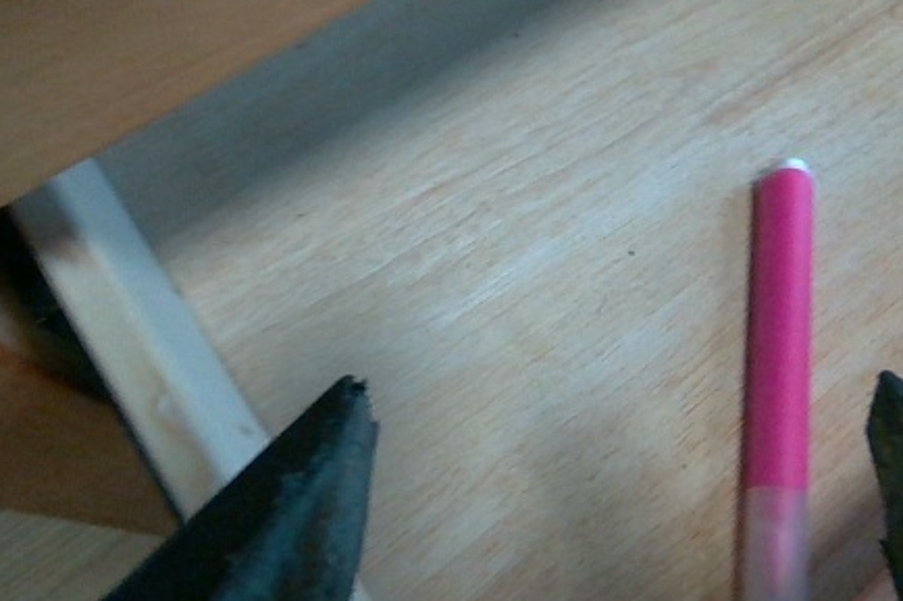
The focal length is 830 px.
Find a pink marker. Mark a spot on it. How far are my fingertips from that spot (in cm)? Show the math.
Where the fingertips would meet: pixel (612, 399), depth: about 10.2 cm
Pink marker: pixel (775, 423), depth: about 22.3 cm
Ahead = object depth - fingertip depth = 22.3 - 10.2 = 12.1 cm
Right of the fingertips: about 5.6 cm
Down from the fingertips: about 2.9 cm
Total distance = sqrt(ahead^2 + right^2 + down^2) = sqrt(12.1^2 + 5.6^2 + 2.9^2) = 13.6 cm
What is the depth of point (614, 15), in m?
0.283
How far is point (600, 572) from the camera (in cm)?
21.1
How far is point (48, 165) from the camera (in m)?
0.122
